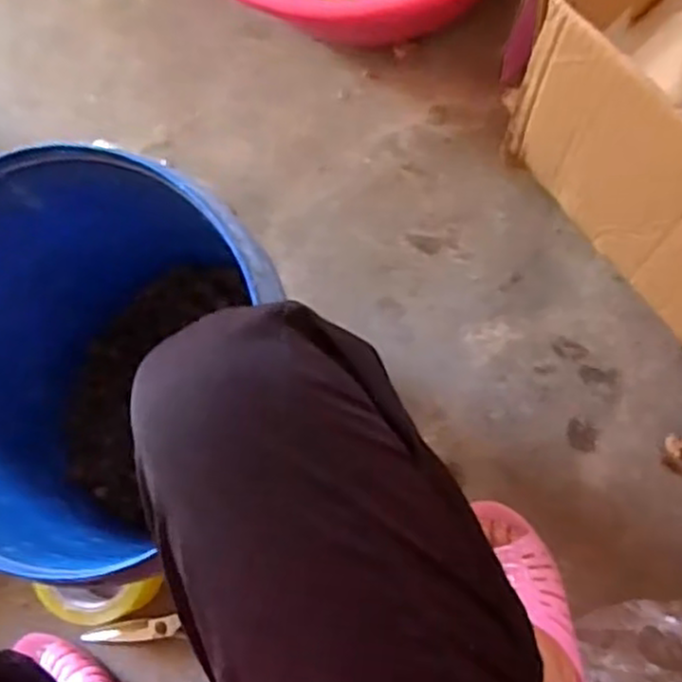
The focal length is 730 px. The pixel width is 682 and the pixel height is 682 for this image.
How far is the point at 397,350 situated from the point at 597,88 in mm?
268

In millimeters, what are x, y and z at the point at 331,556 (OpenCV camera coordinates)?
(-3, 88, 280)

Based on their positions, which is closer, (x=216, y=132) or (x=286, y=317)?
(x=286, y=317)

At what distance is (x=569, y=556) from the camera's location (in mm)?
609

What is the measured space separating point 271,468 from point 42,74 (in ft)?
2.190

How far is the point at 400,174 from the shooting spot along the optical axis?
0.693 metres

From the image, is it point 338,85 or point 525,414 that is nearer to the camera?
point 525,414

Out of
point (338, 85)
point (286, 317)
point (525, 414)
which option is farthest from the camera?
point (338, 85)

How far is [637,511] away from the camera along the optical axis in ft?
1.977

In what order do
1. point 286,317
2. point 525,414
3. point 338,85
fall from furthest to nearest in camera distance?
point 338,85, point 525,414, point 286,317

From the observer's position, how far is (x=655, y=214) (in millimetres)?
513

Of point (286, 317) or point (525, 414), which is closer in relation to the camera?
point (286, 317)

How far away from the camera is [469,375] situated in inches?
25.59

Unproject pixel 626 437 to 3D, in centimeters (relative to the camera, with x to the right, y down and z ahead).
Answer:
(24.5, 8.8, 61.2)

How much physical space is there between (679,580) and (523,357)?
232 mm

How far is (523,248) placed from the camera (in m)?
0.659

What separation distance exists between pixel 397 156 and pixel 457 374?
20.8cm

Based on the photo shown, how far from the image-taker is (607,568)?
60.2cm

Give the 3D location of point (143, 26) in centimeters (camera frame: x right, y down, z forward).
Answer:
(-19.1, -29.5, 76.5)

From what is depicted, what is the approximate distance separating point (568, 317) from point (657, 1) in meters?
0.248

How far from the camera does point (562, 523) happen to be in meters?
0.614

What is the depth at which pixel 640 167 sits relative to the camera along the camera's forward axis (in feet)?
1.634

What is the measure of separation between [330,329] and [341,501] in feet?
0.251
